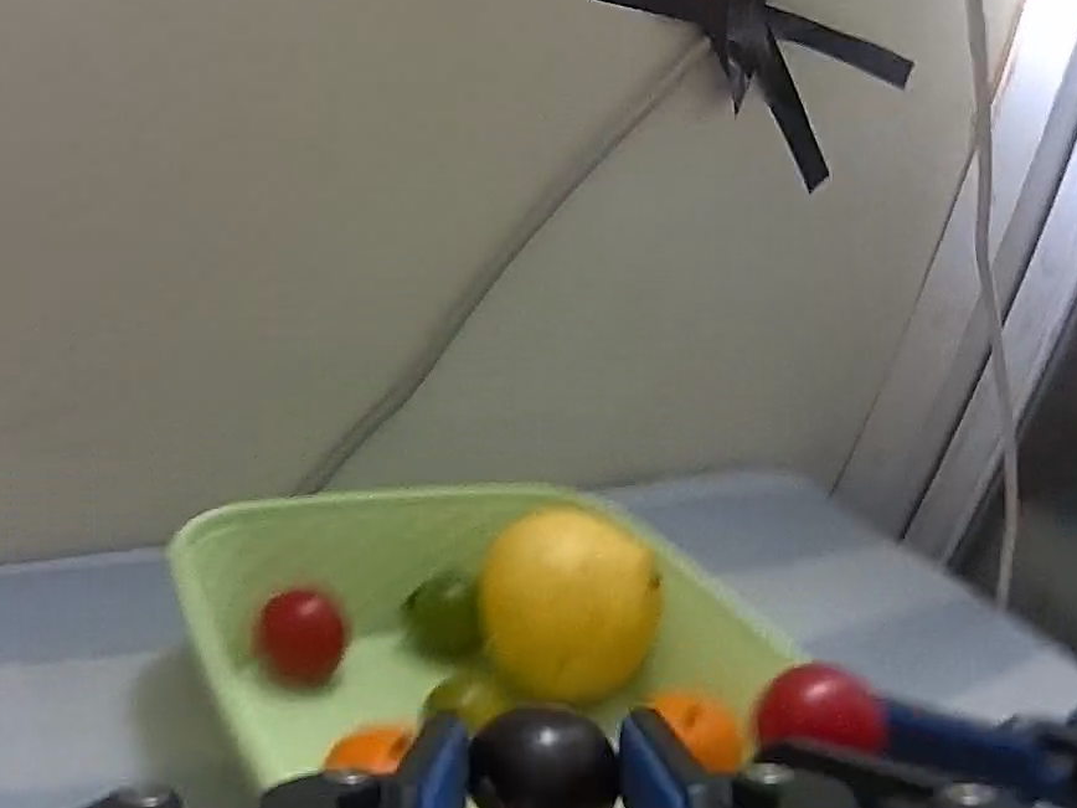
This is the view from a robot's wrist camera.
Prompt: Turn this picture upside down. Is the red tomato @ <298, 631> then on the left or right of the dark fruit @ <539, 765>? Format: JSON
Response: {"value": "right"}

Prompt: With only rightward moves allowed in the camera's view, which of the red tomato @ <298, 631> or the dark fruit @ <539, 765> should be moved to close the gap between them? Format: JSON
Response: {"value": "the red tomato"}

Prompt: When painting this scene from back to front, would the red tomato @ <298, 631> be painted after the dark fruit @ <539, 765>? Format: JSON
Response: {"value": "no"}

